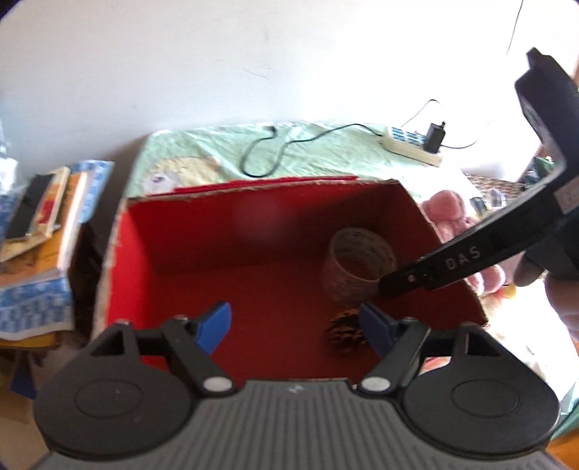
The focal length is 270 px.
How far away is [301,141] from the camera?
0.559 m

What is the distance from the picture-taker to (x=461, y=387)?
0.051 m

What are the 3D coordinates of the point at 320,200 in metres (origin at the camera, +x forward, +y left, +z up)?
(0.271, -0.023, 0.040)

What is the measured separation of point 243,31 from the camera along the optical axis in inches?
17.03

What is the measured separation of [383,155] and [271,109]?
287 mm

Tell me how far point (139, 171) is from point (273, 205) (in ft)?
1.124

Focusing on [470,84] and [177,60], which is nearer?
[177,60]

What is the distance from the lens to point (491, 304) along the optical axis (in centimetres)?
32.7

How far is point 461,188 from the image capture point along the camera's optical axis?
53.0 centimetres

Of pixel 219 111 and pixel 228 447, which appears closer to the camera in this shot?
pixel 228 447

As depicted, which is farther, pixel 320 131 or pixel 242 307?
pixel 320 131

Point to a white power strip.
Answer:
[413, 145]

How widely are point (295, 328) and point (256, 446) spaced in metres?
0.244

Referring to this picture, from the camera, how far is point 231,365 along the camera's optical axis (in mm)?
242

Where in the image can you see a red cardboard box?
[119, 253]

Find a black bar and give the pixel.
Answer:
[389,286]

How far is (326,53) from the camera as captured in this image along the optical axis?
0.512 meters

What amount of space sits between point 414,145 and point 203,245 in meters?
0.526

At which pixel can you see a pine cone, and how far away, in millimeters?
(346, 334), 257 millimeters

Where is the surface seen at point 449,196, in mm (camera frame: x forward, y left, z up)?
(299, -192, 55)

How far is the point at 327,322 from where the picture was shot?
0.284 meters

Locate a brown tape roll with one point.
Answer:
(358, 268)
